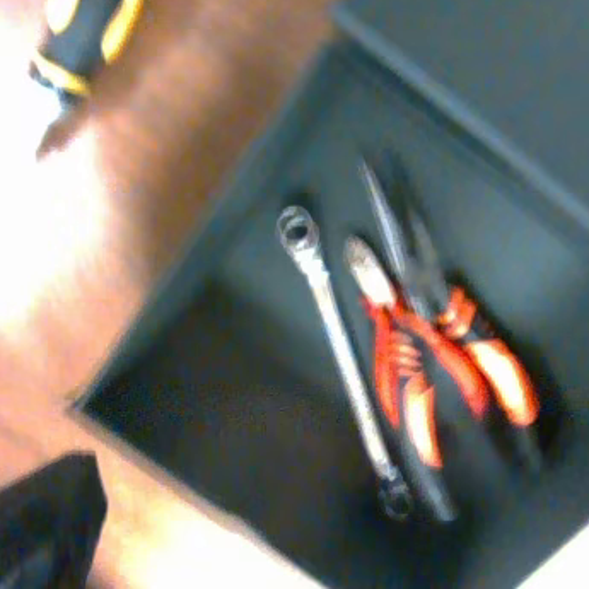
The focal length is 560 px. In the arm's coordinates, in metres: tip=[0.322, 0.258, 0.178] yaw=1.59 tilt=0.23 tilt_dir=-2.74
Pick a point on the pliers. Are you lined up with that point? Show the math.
Pliers: at (437, 344)
Going straight down, the gripper lands at: (405, 276)
Offset right in the image ~ 0.016 m
Offset up in the image ~ -0.033 m
Image right, in the arm's axes = (cos(yaw), sin(yaw)) = (cos(1.59), sin(1.59)) = (-0.019, 1.000)
Image up, in the arm's axes = (-sin(yaw), cos(yaw)) = (-1.000, -0.019)
Move = offset right * image right + offset up * image up = 0.016 * (-0.019, 1.000) + (-0.033) * (-1.000, -0.019) = (0.033, 0.017) m
Target = tip + move = (0.322, 0.258) + (0.033, 0.017) = (0.355, 0.275) m
Distance to move = sqrt(0.033**2 + 0.017**2) = 0.037 m
Lined up (within 0.02 m)? 0.037 >= 0.02, so no
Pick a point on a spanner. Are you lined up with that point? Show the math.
Spanner: at (297, 229)
Going straight down, the gripper lands at: (405, 276)
Offset right in the image ~ -0.053 m
Offset up in the image ~ 0.020 m
Image right, in the arm's axes = (cos(yaw), sin(yaw)) = (cos(1.59), sin(1.59)) = (-0.019, 1.000)
Image up, in the arm's axes = (-sin(yaw), cos(yaw)) = (-1.000, -0.019)
Move = offset right * image right + offset up * image up = -0.053 * (-0.019, 1.000) + 0.020 * (-1.000, -0.019) = (-0.019, -0.053) m
Target = tip + move = (0.322, 0.258) + (-0.019, -0.053) = (0.303, 0.205) m
Distance to move = sqrt((-0.019)**2 + (-0.053)**2) = 0.056 m
Lined up (within 0.02 m)? 0.056 >= 0.02, so no
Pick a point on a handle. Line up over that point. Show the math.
Handle: at (96, 0)
Going straight down, the gripper lands at: (405, 276)
Offset right in the image ~ -0.133 m
Offset up in the image ~ 0.120 m
Image right, in the arm's axes = (cos(yaw), sin(yaw)) = (cos(1.59), sin(1.59)) = (-0.019, 1.000)
Image up, in the arm's axes = (-sin(yaw), cos(yaw)) = (-1.000, -0.019)
Move = offset right * image right + offset up * image up = -0.133 * (-0.019, 1.000) + 0.120 * (-1.000, -0.019) = (-0.117, -0.135) m
Target = tip + move = (0.322, 0.258) + (-0.117, -0.135) = (0.205, 0.123) m
Distance to move = sqrt((-0.117)**2 + (-0.135)**2) = 0.179 m
Lined up before the move (within 0.02 m)? 0.179 >= 0.02, so no
